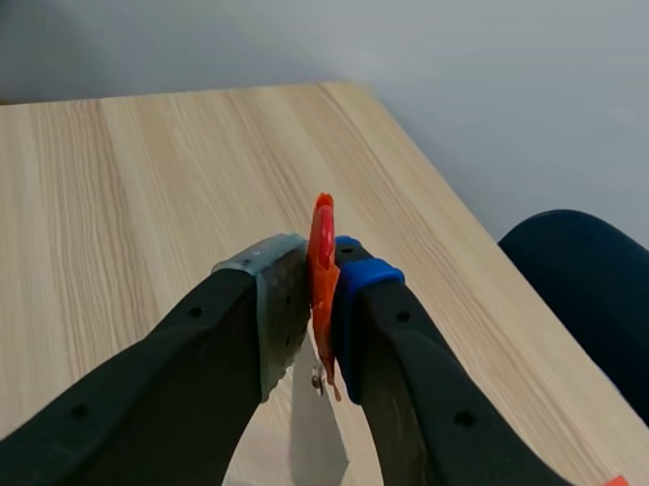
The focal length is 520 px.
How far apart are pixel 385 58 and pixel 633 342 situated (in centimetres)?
52.3

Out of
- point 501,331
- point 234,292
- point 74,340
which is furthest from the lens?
point 501,331

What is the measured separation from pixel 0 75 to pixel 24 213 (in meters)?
0.551

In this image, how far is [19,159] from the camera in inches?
23.14

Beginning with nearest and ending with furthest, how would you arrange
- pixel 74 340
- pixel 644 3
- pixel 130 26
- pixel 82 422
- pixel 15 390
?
pixel 82 422 < pixel 15 390 < pixel 74 340 < pixel 644 3 < pixel 130 26

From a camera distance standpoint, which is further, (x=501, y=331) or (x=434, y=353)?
(x=501, y=331)

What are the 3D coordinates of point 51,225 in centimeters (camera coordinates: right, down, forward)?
(-27.3, -1.8, 53.3)

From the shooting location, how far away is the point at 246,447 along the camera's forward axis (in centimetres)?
41.1

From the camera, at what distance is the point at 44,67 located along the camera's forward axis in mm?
911

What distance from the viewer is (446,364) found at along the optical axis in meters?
0.074

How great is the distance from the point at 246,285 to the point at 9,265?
483 millimetres

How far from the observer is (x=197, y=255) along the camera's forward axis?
0.537m

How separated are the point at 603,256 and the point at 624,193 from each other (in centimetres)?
37.9

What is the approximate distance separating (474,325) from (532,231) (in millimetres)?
152

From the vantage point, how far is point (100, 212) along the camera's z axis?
0.556 metres

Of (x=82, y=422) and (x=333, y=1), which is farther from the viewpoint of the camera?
(x=333, y=1)

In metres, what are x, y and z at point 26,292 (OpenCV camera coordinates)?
(-0.267, 0.044, 0.479)

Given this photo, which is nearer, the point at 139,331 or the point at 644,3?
the point at 139,331

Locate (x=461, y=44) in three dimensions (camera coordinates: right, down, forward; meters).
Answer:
(0.202, -0.293, 0.739)

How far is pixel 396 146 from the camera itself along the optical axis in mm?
721

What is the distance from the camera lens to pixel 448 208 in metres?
0.649

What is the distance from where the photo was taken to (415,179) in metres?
0.678

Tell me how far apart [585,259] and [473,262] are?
124 millimetres
